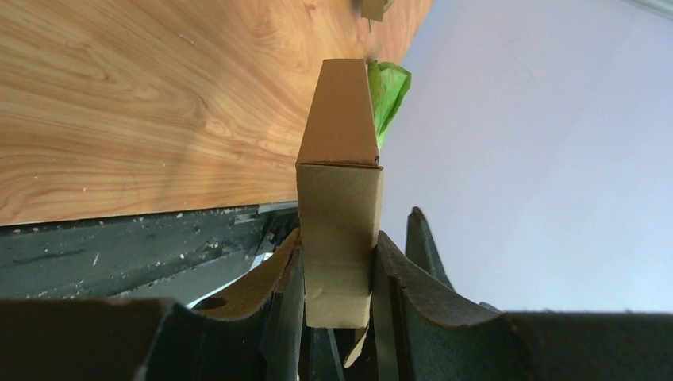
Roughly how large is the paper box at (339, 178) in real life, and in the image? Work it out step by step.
True size ≈ 12.6 cm
Edge pixels: (333, 59), (348, 327)
Size in the image = sqrt((348 - 333)^2 + (327 - 59)^2) = 268 px
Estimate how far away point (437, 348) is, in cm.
4.8
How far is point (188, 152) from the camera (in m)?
0.25
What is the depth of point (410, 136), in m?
0.84
